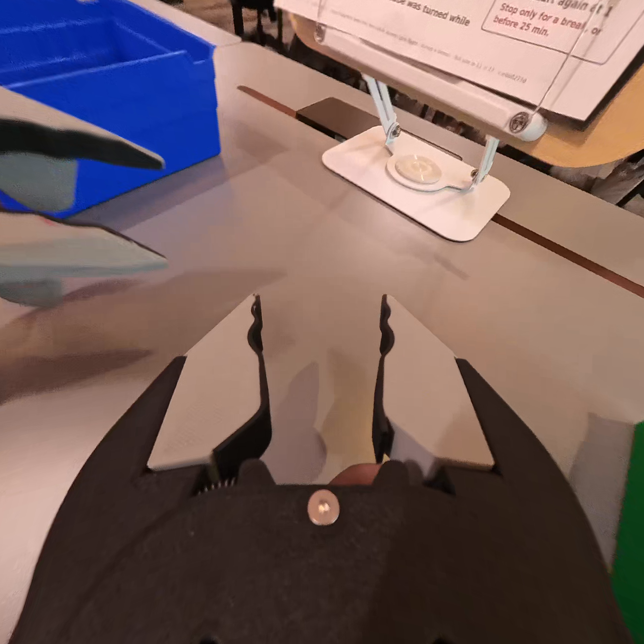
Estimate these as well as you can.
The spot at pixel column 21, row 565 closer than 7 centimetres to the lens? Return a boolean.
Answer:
false
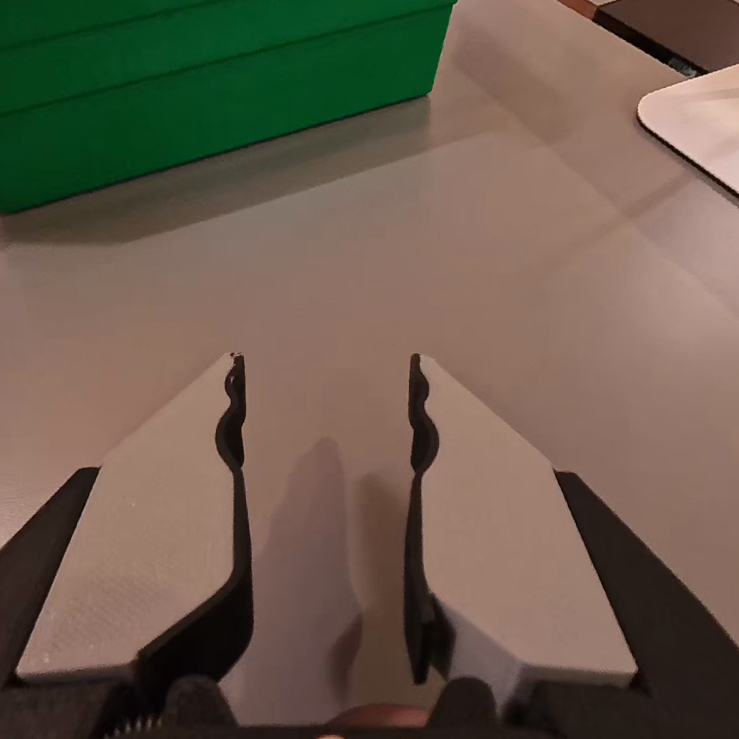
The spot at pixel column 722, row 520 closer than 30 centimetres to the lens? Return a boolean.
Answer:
true
